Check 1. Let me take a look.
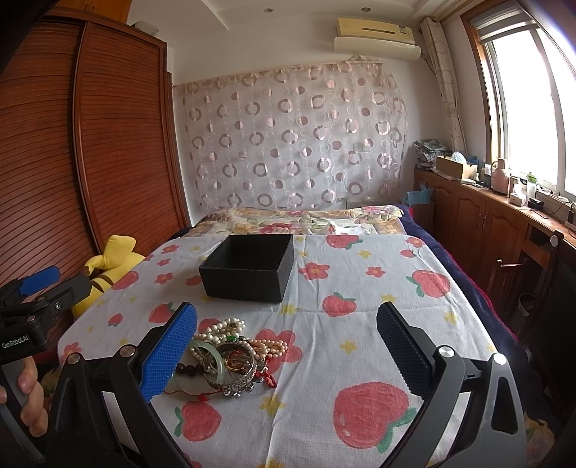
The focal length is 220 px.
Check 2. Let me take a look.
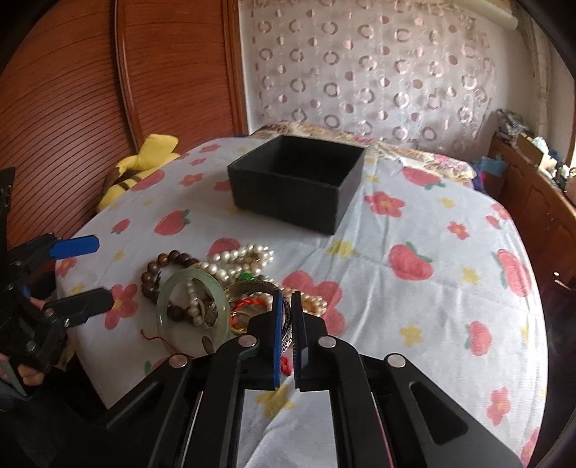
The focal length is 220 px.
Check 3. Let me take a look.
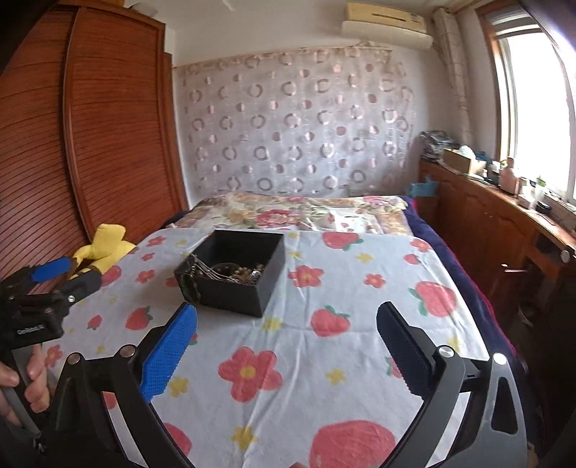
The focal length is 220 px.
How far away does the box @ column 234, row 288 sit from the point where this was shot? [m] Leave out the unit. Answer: 0.26
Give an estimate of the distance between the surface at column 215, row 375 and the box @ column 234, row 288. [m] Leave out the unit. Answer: 0.11
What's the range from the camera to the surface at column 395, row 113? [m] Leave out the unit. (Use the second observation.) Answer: 1.55
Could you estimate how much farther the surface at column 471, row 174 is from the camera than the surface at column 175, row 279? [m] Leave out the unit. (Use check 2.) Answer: 0.72
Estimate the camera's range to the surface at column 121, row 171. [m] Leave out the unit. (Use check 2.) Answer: 0.53
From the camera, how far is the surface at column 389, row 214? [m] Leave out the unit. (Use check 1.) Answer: 1.28
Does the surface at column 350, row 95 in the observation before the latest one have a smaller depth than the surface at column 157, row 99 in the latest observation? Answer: No.
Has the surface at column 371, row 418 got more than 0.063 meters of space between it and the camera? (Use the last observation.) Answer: Yes.
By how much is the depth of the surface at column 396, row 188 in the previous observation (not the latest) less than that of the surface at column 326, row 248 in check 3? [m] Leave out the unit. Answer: 0.12
